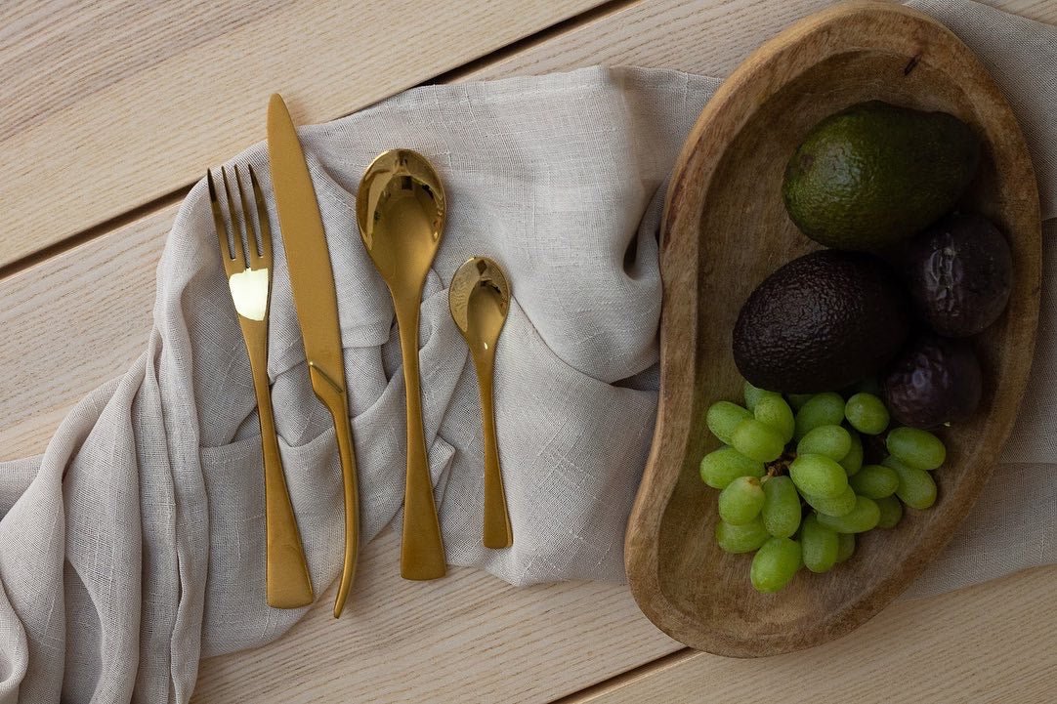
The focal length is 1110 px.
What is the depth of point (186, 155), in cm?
51.6
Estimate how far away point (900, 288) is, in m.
0.481
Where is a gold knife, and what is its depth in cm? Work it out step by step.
Location: (314, 305)
Edges: (275, 93), (339, 613)
Apparent span = √((339 - 275)² + (613 - 93)²) = 524 px
Real span ≈ 23.8 cm
Depth = focal length · real span / apparent span = 1110 · 23.8 / 524 = 50.4 cm
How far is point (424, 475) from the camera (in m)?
0.517
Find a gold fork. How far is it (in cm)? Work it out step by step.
Location: (254, 334)
Edges: (234, 169), (292, 606)
Apparent span = √((292 - 234)² + (606 - 169)²) = 441 px
Real span ≈ 20.2 cm
Depth = focal length · real span / apparent span = 1110 · 20.2 / 441 = 50.8 cm
